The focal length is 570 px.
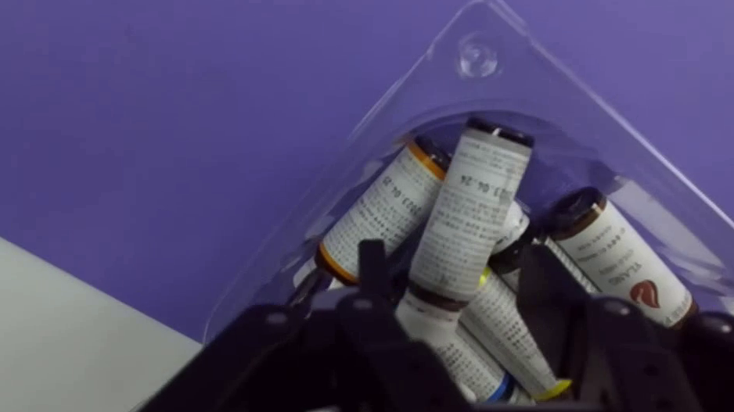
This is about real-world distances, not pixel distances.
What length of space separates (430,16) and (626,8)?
0.228ft

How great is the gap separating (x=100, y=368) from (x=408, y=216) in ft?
0.56

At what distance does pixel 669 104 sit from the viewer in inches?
8.54

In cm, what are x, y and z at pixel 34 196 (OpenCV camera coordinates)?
(-14.6, -0.4, 24.9)

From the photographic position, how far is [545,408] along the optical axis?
0.10 meters

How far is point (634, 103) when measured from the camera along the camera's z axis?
0.22 m

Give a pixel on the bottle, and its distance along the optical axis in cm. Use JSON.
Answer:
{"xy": [469, 212], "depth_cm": 19.0}

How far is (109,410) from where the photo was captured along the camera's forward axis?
10.85 inches

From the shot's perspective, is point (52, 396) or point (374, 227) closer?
point (374, 227)

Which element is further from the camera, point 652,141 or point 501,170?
point 652,141

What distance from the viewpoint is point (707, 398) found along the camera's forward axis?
0.12m

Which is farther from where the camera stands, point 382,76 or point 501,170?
point 382,76

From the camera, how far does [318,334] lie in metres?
0.12

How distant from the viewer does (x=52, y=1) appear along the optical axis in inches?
8.89

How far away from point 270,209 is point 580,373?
0.15 meters

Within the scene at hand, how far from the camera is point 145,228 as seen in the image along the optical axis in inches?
9.77

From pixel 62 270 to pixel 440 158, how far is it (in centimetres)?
17.8

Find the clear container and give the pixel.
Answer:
(474, 78)

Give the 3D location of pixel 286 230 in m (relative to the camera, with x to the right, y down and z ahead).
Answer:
(-0.035, 0.010, 0.243)
